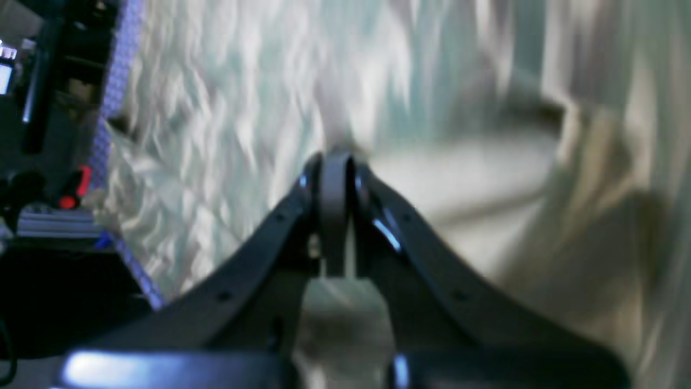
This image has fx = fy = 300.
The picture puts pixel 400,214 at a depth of 8.3 cm.
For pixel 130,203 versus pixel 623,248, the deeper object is pixel 130,203.
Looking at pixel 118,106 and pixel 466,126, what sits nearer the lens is pixel 466,126.
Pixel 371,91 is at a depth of 18.3 cm.
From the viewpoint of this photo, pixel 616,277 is 10.7 cm away.
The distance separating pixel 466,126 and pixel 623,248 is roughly 7.8 cm.
